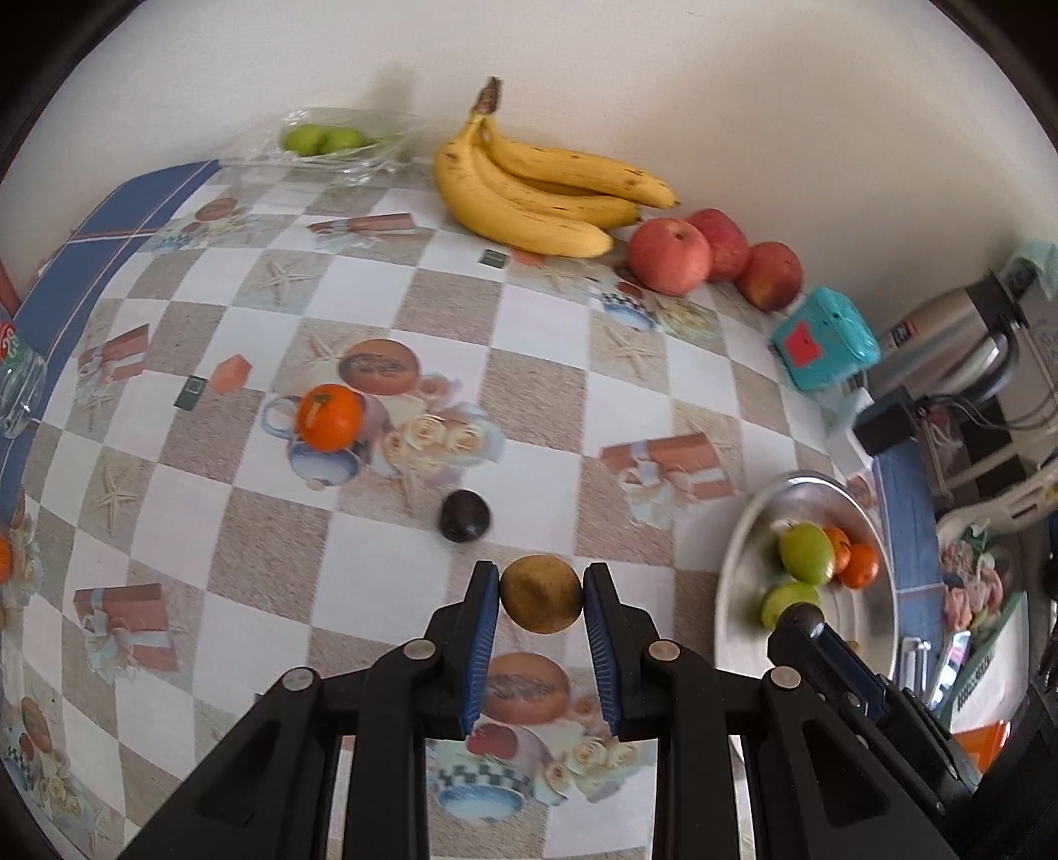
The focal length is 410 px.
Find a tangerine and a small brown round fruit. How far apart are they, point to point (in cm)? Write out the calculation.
Tangerine: at (329, 417), depth ≈ 18.3 cm
Small brown round fruit: at (541, 594), depth ≈ 11.3 cm
Difference in the image plane ≈ 12.0 cm
Depth difference = 18.3 - 11.3 = 7.0 cm
Total distance = sqrt(difference in the image plane^2 + depth difference^2) = sqrt(12.0^2 + 7.0^2) = 13.9 cm
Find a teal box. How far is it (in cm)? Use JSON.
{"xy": [827, 341], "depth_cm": 28.7}
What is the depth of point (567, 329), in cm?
27.6
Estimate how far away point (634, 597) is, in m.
0.220
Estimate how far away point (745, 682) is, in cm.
6.8
